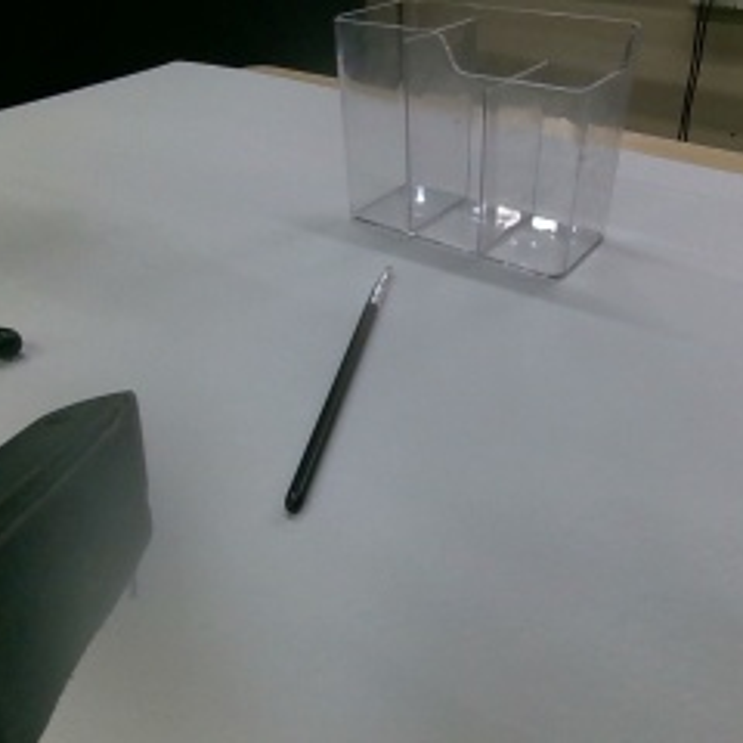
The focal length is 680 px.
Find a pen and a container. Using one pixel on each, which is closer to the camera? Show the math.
Pen: pixel (323, 425), depth ≈ 23.1 cm
Container: pixel (484, 88), depth ≈ 27.9 cm
Comparison: 23.1 < 27.9
Closer to the camera: pen
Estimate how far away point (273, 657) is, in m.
0.17
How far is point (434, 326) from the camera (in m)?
0.28
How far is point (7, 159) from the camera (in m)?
0.45
